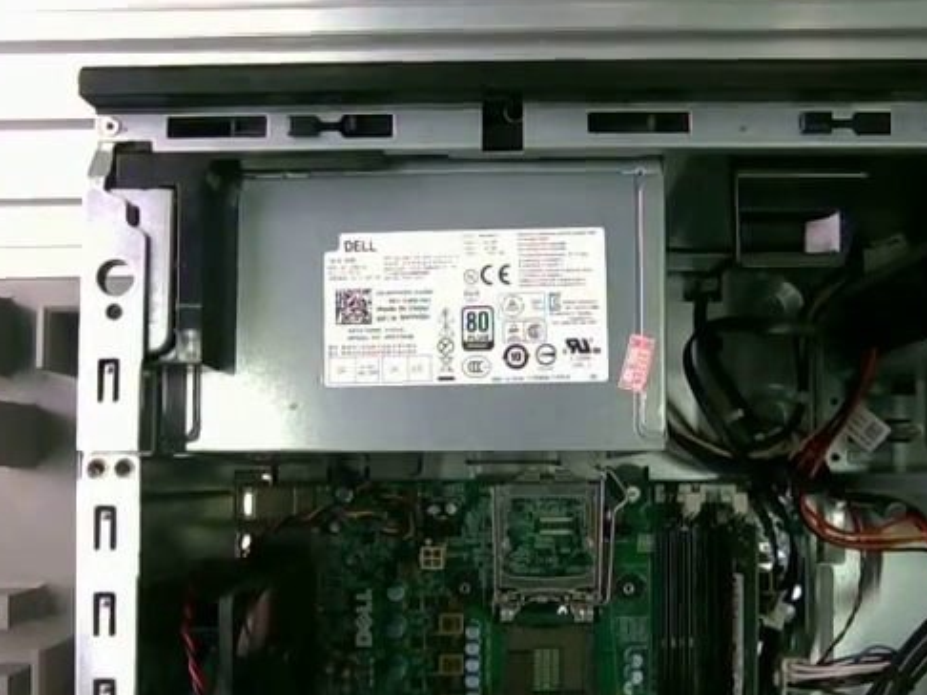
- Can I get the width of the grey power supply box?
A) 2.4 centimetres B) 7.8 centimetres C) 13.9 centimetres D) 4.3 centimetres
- B
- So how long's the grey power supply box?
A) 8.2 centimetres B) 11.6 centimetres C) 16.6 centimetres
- B
